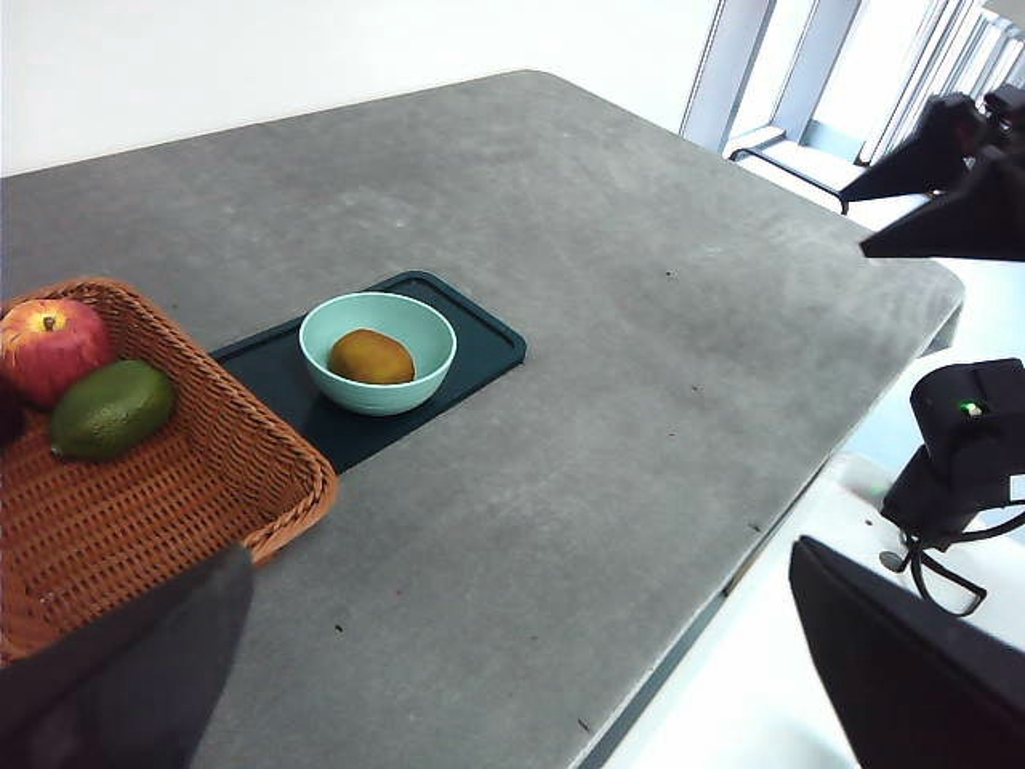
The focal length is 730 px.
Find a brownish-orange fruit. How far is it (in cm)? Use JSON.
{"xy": [369, 356], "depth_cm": 56.7}
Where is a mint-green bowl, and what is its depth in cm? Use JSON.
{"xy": [410, 321], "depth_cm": 62.1}
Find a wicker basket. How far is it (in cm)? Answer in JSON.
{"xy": [98, 532], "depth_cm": 45.6}
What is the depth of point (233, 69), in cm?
86.8
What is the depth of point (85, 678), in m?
0.083
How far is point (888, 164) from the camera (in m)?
0.471
